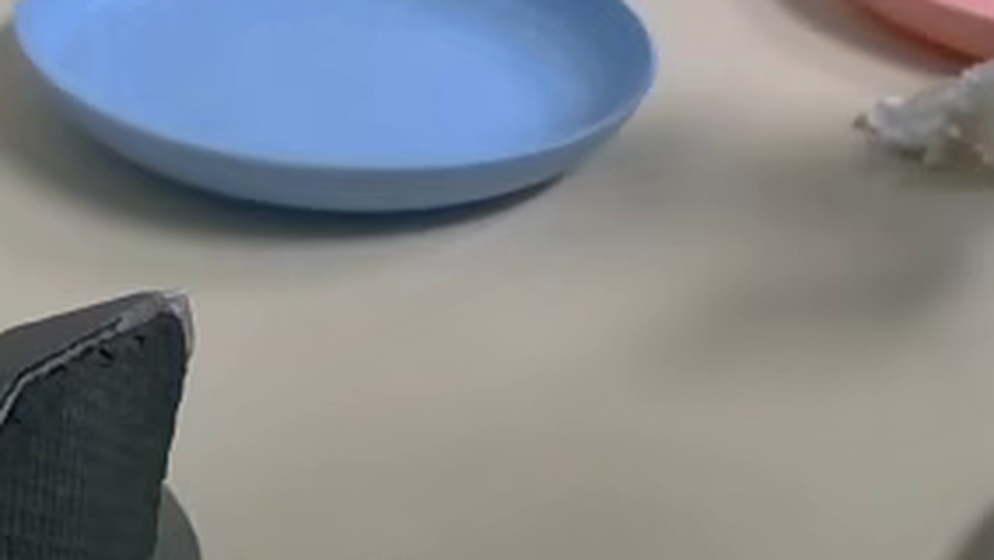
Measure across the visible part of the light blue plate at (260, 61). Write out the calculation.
Actual span: about 18.3 cm
Endpoints: (33, 61), (652, 61)
Span in the image = 652 - 33 = 619 px
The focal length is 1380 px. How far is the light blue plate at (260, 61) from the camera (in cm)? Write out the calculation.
Distance = focal length * actual span / span in the image = 1380 * 18.3 / 619 = 40.8 cm
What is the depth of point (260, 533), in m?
0.26
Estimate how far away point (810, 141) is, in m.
0.44
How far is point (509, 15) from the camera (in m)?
0.48
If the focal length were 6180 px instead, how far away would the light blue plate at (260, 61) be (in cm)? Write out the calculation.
Distance = focal length * actual span / span in the image = 6180 * 18.3 / 619 = 182.7 cm
